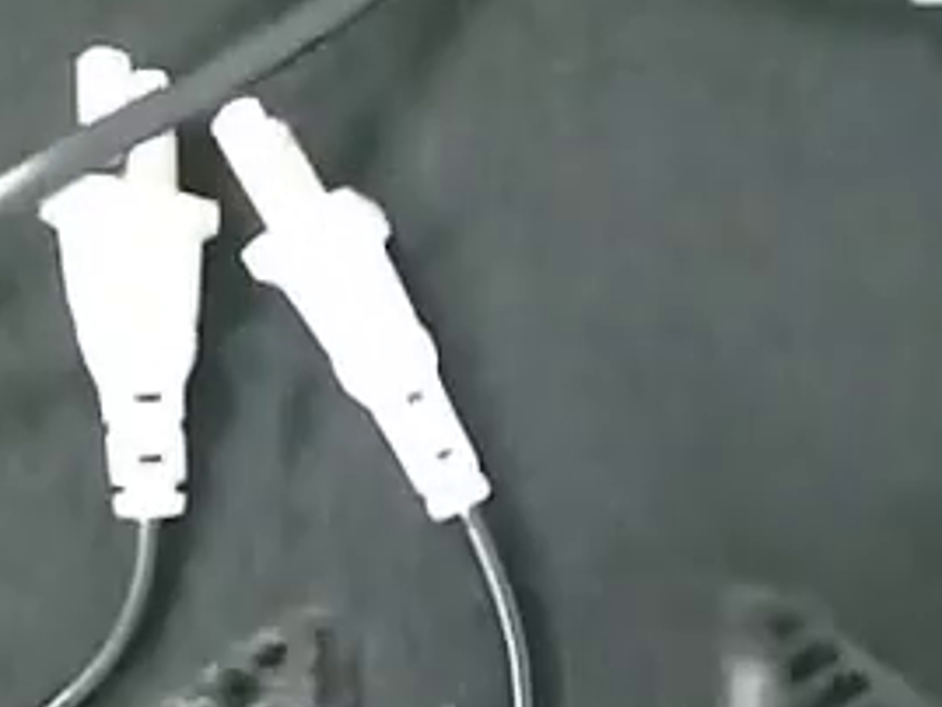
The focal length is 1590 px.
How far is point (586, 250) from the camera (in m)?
0.20
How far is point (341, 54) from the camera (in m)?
0.20
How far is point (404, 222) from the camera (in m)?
0.20
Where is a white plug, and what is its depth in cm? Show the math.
Position in the image: (323, 246)
Edge pixels: (221, 114), (481, 466)
Span in pixels = √((481 − 221)² + (466 − 114)²) = 438 px
Actual span ≈ 5.3 cm
Depth = focal length × actual span / span in pixels = 1590 × 5.3 / 438 = 19.2 cm
